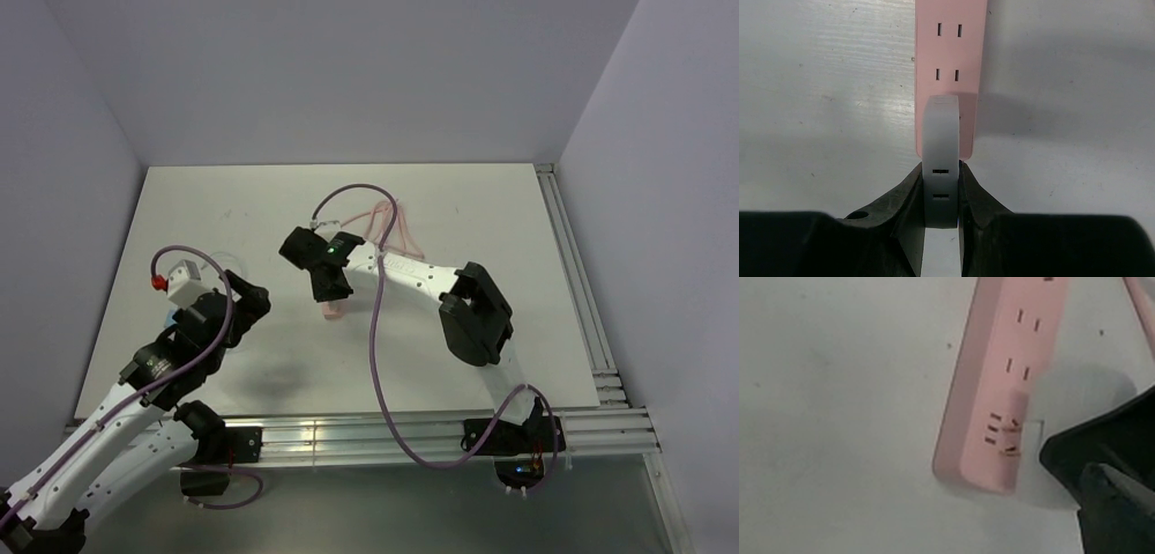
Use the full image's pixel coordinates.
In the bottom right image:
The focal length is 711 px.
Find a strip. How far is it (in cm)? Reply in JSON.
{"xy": [1020, 324], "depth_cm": 37.7}
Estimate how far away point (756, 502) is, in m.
0.320
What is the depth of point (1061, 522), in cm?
42.1
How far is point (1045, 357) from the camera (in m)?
0.386
